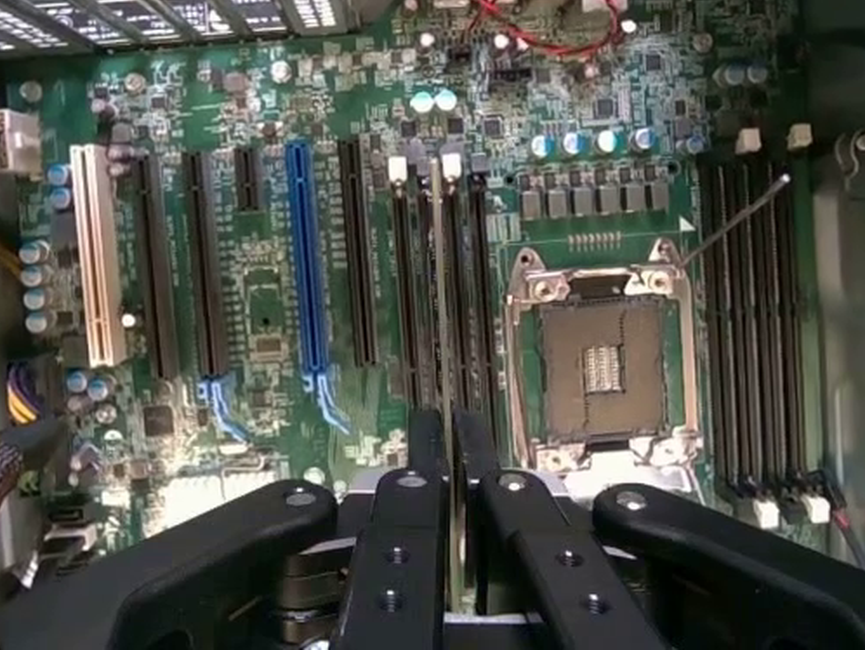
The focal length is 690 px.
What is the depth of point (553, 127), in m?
0.277
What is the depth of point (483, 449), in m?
0.133
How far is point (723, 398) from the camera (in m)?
0.280
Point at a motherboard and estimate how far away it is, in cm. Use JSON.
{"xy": [296, 242], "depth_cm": 27.2}
